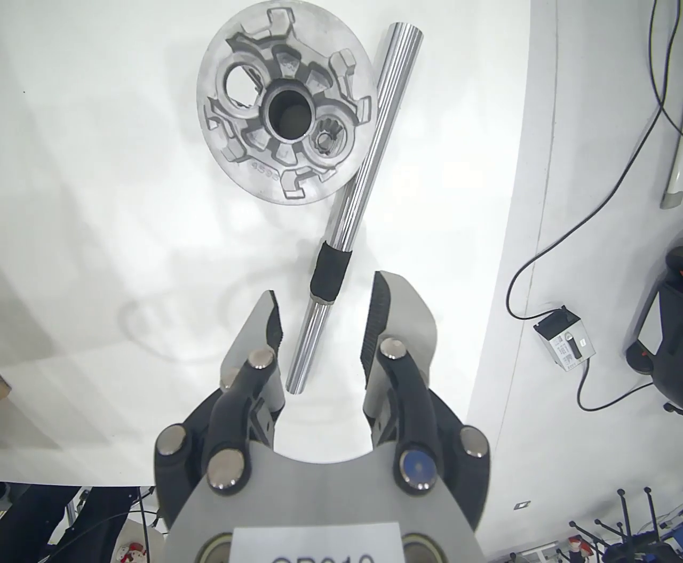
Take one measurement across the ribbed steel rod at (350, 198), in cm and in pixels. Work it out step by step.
Real size ≈ 23.5 cm
Edges: (288, 388), (408, 23)
Apparent size = √((408 - 288)² + (388 - 23)²) = 384 px
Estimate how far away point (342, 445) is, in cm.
26.3
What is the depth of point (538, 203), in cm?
73.0
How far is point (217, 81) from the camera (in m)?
0.08
